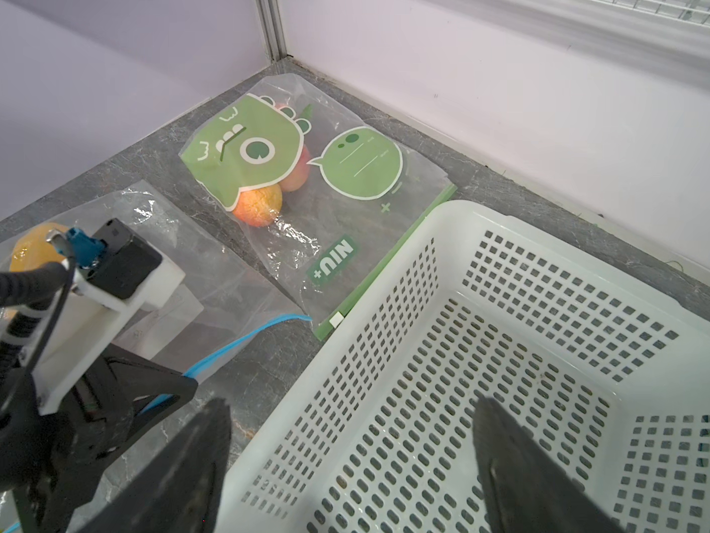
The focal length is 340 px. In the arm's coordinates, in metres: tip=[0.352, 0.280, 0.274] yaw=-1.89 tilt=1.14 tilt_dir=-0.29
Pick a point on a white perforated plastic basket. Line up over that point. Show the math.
White perforated plastic basket: at (595, 269)
Spot straight below the gripper: (366, 489)
Error right in the image ~ 0.200 m
Error up in the image ~ 0.138 m
Image right, in the arm's axes = (cos(yaw), sin(yaw)) = (cos(-1.89), sin(-1.89)) = (-0.314, -0.949)
Image up, in the arm's axes = (-sin(yaw), cos(yaw)) = (0.949, -0.314)
Move = error right * image right + error up * image up = 0.200 * (-0.314, -0.949) + 0.138 * (0.949, -0.314) = (0.068, -0.233) m
Goal = tip + move = (0.352, 0.280) + (0.068, -0.233) = (0.420, 0.047) m
Distance to move = sqrt(0.068**2 + (-0.233)**2) = 0.243 m
Already lined up (within 0.02 m)? 0.243 >= 0.02, so no
